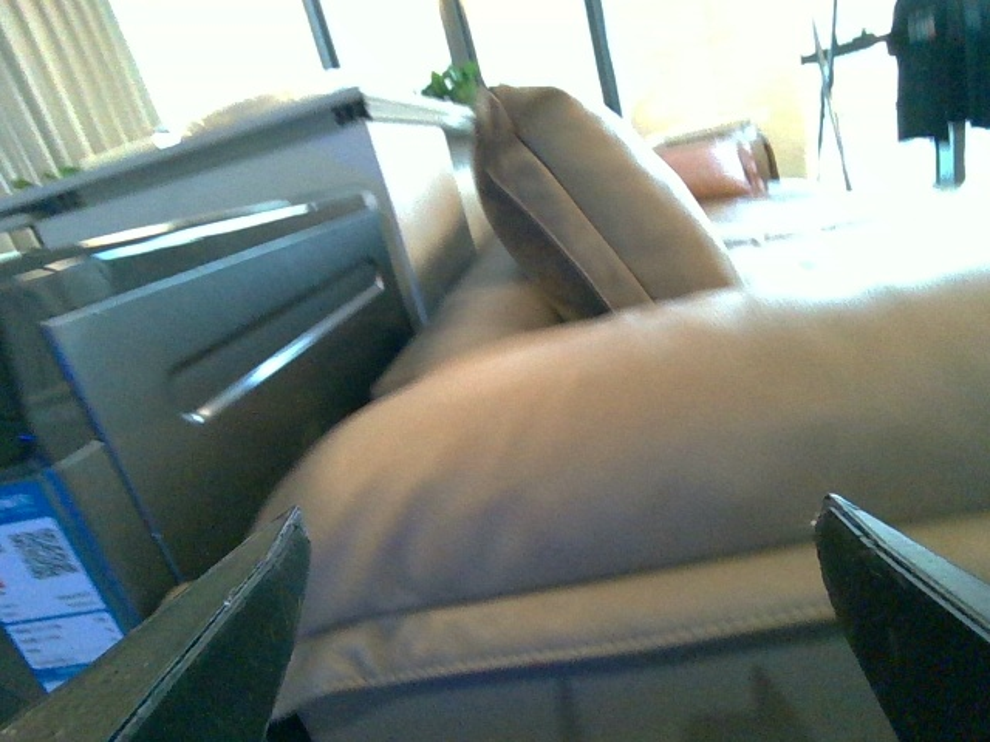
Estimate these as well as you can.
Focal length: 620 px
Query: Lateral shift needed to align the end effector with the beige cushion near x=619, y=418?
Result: right 0.046 m
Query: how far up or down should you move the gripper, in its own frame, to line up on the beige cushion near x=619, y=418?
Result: down 0.082 m
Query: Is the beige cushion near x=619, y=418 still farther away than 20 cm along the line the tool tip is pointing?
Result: no
